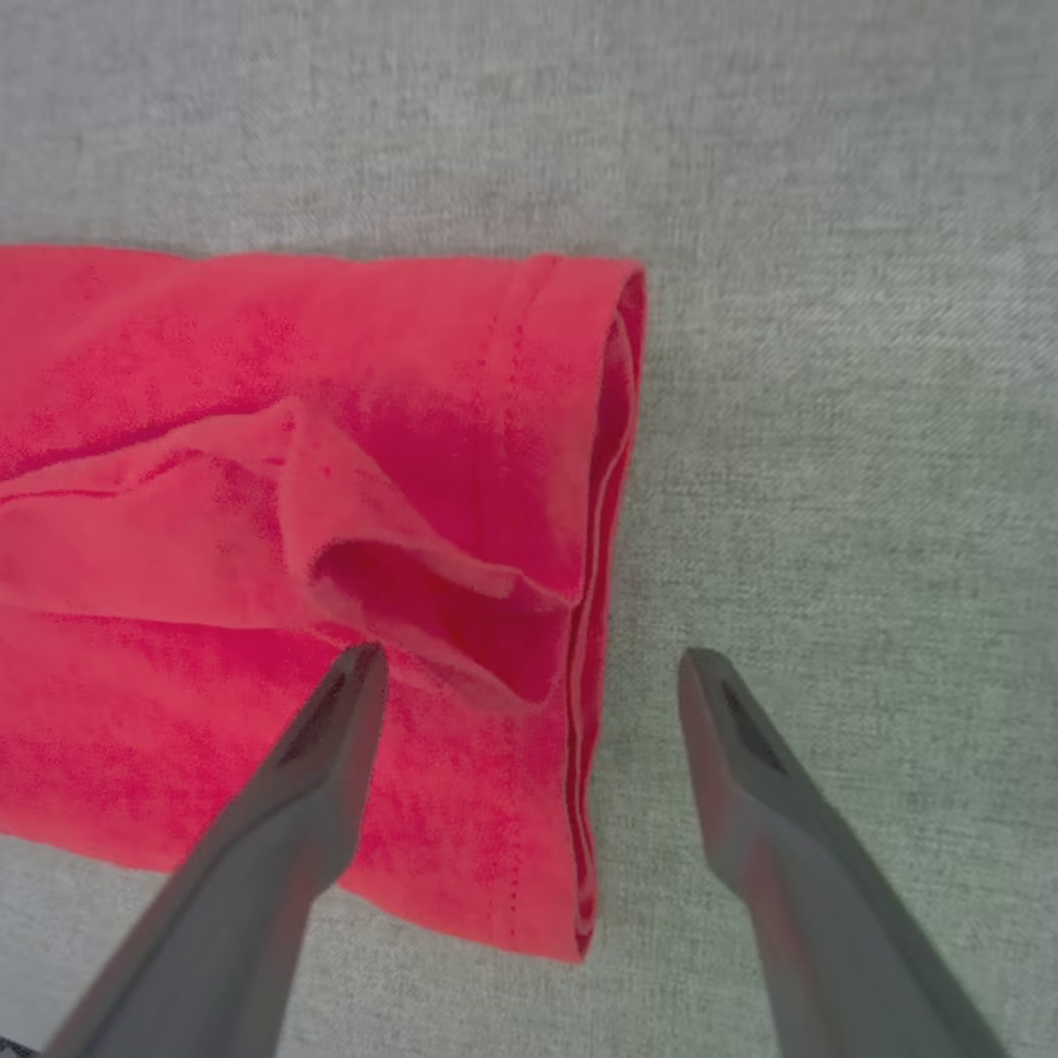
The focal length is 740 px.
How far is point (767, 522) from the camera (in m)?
0.119
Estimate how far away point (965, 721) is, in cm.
11.5
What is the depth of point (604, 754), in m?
0.130
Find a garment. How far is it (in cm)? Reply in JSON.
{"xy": [11, 494], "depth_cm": 13.4}
